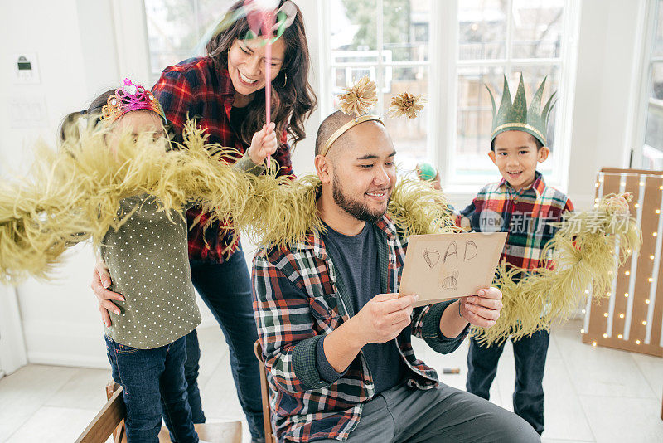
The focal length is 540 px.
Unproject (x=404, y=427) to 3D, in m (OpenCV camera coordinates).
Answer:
(0.21, 0.59, 1.55)

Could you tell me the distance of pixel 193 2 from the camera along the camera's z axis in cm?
308

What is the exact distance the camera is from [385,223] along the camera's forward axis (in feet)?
5.63

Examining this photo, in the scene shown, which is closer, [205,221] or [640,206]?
[205,221]

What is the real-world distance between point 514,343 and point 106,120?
1.67m

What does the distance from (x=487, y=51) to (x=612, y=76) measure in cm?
72

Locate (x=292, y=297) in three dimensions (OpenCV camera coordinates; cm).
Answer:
(-11, 21, 150)

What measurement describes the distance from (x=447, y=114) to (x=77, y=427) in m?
2.68

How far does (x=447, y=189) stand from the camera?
138 inches

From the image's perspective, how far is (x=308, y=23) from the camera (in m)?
3.12

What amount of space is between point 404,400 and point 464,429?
0.19 m

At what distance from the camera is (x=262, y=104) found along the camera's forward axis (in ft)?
5.92

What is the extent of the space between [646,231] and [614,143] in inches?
22.6

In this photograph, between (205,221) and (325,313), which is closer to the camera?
(325,313)

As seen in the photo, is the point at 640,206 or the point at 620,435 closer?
the point at 620,435

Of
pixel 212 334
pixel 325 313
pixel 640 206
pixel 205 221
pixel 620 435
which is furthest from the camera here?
pixel 212 334

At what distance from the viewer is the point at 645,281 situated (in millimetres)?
2918

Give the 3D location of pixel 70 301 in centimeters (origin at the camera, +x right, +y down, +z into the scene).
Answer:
(-143, 44, 297)

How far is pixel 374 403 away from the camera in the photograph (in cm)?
155

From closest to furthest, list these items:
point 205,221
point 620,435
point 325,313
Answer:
1. point 325,313
2. point 205,221
3. point 620,435

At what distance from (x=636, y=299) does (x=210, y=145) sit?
259cm

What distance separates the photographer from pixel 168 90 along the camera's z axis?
172 cm

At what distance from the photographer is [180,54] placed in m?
3.16
